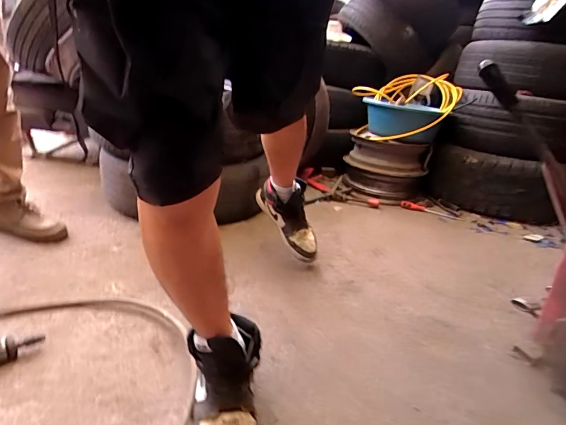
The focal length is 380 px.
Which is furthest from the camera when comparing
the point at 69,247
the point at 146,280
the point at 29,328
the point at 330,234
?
the point at 330,234

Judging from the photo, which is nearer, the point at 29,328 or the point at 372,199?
the point at 29,328

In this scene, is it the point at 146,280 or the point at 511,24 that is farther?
the point at 511,24

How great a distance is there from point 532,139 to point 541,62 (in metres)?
0.310

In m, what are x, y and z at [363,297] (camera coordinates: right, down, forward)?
(0.214, 0.224, 1.012)

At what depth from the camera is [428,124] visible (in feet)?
5.205

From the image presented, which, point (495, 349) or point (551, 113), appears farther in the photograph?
point (551, 113)

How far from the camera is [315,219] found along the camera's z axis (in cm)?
150.3

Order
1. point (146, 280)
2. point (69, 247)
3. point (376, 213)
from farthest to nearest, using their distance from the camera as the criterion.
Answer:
point (376, 213)
point (69, 247)
point (146, 280)

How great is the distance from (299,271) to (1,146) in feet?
3.182

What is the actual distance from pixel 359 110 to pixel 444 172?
0.508 metres

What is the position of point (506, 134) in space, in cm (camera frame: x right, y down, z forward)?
(90.6, -31.4, 153.8)

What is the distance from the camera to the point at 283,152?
3.095ft

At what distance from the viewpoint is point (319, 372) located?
2.477 ft

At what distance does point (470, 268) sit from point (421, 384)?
663 mm

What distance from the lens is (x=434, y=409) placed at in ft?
2.251

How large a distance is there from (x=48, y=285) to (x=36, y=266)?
0.112 meters

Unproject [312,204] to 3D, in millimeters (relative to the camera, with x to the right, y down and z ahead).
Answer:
(127, -34, 1616)

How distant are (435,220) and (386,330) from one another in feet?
2.816

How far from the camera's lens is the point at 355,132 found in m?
1.852

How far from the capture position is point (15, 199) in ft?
3.777

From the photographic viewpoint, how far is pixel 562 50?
145.6 cm

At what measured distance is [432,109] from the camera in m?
1.644
